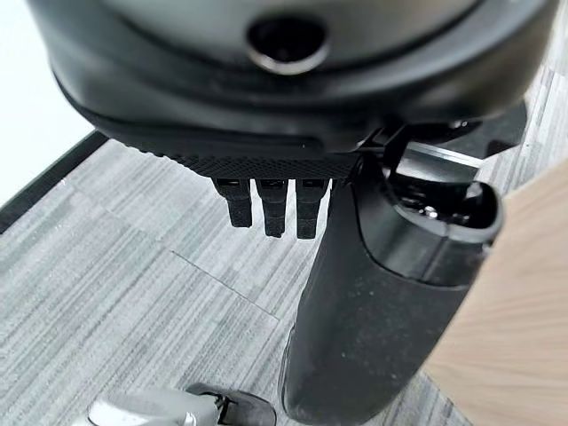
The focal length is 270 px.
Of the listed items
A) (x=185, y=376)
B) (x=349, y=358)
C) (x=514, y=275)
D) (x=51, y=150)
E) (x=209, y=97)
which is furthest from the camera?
(x=51, y=150)

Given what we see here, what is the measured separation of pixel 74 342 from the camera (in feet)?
1.747

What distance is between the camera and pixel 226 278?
2.023 ft

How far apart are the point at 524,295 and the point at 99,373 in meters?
0.693

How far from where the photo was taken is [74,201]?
2.115 ft

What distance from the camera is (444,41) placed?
0.042 metres

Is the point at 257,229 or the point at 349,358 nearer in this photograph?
the point at 349,358

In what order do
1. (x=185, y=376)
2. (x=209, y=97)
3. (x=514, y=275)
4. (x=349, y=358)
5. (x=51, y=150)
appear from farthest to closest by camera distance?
(x=51, y=150) > (x=185, y=376) > (x=514, y=275) > (x=349, y=358) > (x=209, y=97)

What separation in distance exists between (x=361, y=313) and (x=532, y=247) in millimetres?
253

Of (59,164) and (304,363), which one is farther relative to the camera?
(59,164)

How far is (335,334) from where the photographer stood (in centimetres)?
6.7

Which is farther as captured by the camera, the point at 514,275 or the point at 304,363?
the point at 514,275

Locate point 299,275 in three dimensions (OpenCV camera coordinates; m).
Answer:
(0.005, 0.123, 0.636)

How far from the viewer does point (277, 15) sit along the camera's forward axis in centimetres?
4.0

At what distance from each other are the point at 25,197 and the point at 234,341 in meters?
0.588

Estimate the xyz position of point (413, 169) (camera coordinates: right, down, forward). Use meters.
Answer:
(0.026, -0.012, 0.060)

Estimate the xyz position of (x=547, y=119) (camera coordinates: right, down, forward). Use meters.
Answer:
(0.903, -0.377, 0.963)

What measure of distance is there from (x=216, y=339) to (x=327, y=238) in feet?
1.892

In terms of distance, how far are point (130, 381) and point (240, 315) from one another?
0.234 meters

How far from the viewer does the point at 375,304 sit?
0.198 ft

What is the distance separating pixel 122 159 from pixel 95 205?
140 millimetres

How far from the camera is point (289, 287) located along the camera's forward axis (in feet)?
2.042

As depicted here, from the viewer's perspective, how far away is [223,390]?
52.9 cm
